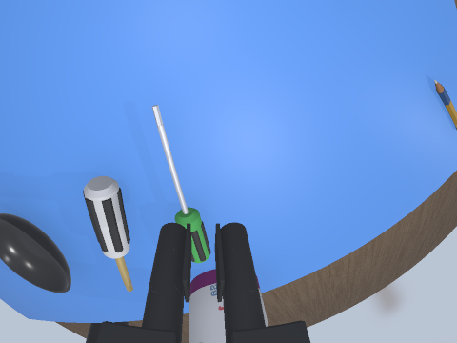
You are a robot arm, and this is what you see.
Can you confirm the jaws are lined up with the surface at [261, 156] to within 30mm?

no

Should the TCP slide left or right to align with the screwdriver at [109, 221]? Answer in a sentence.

I'd say left.

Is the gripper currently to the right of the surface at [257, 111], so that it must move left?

no

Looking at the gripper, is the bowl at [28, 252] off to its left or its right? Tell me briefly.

left

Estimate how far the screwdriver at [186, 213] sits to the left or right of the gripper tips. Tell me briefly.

Close to 10mm left.

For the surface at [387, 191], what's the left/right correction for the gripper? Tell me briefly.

Best guess: 164mm right.

